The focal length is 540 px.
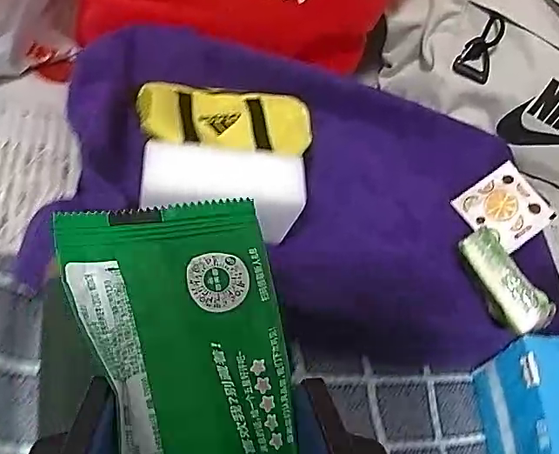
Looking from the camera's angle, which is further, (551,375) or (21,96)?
(21,96)

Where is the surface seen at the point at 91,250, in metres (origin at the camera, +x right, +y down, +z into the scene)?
(-0.045, 0.005, 0.122)

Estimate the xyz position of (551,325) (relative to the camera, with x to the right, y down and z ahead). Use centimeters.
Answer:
(19.0, 6.4, 33.2)

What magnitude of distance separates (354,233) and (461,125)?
0.17 meters

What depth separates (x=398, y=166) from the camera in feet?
1.35

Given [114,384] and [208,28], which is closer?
[114,384]

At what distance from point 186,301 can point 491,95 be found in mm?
389

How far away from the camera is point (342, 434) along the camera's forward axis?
0.10m

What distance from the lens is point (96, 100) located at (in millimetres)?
288

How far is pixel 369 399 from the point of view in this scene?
27.9 centimetres

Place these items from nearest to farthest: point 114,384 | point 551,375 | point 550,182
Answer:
point 114,384 → point 551,375 → point 550,182

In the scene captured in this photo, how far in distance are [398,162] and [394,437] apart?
220 millimetres

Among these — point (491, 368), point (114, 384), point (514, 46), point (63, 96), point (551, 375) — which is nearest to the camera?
point (114, 384)

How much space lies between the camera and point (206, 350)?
0.389 feet

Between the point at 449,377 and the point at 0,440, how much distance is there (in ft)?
0.83

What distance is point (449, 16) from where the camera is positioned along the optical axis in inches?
16.35

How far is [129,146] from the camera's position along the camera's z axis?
30.6 cm

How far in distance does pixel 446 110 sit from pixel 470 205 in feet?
0.29

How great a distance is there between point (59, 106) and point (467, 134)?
0.32m

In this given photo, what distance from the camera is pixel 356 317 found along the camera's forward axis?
0.27 m

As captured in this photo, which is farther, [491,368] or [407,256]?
[407,256]

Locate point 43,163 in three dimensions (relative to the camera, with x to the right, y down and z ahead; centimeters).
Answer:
(-13.9, -3.9, 29.5)

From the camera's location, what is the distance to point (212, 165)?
0.26 metres
